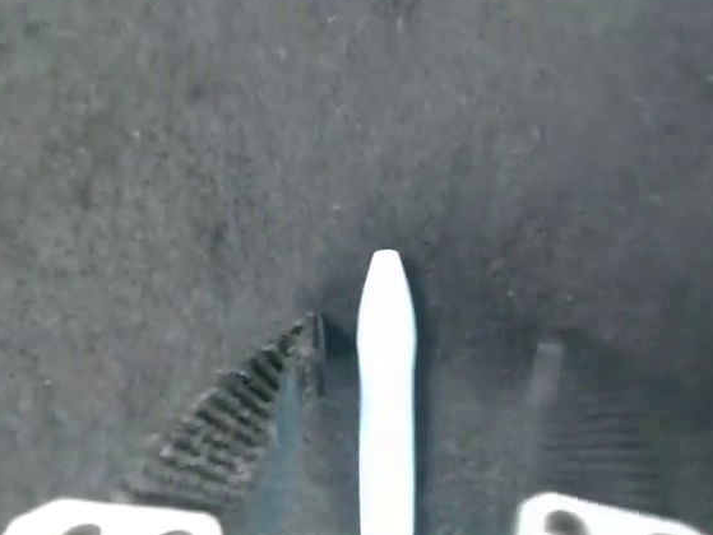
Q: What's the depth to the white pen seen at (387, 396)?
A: 115 millimeters
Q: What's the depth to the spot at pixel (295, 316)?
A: 120 millimeters
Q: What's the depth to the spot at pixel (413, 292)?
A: 118 millimeters
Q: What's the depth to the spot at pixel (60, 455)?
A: 129 millimeters
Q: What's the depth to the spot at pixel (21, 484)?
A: 131 millimeters
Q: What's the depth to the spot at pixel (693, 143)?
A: 109 millimeters
